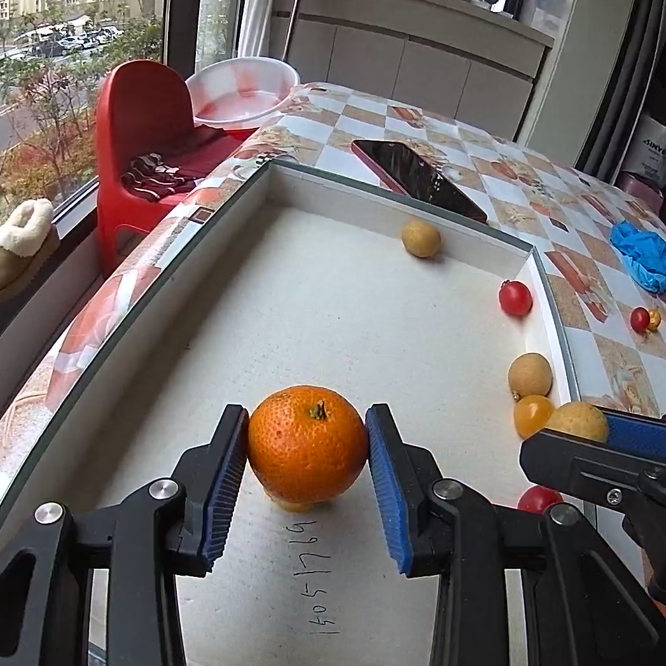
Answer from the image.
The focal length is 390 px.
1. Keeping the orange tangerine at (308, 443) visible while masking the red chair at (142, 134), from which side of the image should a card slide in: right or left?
Left
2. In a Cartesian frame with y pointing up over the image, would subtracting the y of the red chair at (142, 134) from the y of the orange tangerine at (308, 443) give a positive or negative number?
Negative
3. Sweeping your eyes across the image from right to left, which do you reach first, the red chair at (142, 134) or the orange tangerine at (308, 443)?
The orange tangerine
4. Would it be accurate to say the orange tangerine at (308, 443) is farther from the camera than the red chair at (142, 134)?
No
